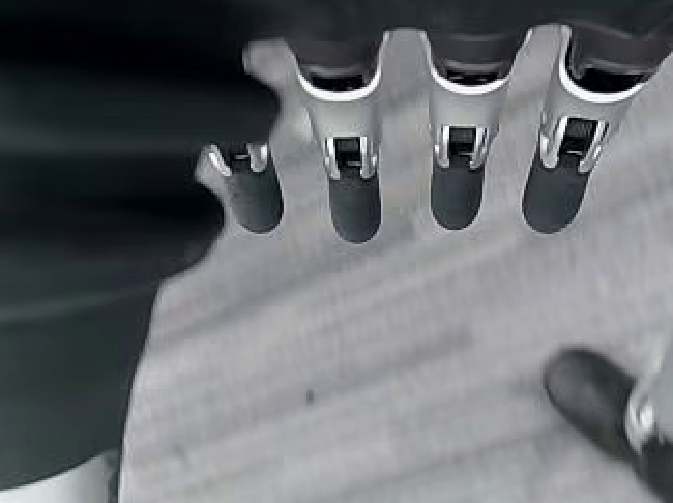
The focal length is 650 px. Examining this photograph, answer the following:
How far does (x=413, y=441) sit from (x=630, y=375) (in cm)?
20.5

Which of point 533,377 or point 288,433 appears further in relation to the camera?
point 288,433

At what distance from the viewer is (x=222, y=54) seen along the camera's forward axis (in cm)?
7.4

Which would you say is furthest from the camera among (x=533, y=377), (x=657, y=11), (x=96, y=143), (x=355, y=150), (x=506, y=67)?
(x=533, y=377)

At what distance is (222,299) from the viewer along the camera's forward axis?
0.73 m

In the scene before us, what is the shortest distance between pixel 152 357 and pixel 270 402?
0.528ft

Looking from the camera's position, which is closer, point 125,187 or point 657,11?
point 125,187

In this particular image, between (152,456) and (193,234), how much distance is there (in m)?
0.71

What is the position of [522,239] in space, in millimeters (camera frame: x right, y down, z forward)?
(175, -10, 631)

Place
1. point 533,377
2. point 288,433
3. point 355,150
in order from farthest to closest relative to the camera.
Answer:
point 288,433 > point 533,377 > point 355,150

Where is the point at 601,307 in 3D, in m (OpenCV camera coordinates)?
(0.238, 0.051, 0.596)

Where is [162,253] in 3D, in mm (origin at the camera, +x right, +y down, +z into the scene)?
(-19, 0, 73)

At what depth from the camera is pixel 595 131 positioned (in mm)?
139

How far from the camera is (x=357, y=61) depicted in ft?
0.46

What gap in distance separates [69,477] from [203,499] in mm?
664

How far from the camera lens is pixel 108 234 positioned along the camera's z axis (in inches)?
2.61

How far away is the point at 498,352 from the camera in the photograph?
61.7 cm

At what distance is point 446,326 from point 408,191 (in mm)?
141

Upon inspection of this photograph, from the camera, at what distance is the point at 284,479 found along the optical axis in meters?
0.66

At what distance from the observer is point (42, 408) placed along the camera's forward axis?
0.260 ft

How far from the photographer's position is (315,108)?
159mm

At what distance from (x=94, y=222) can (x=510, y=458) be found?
59.3cm
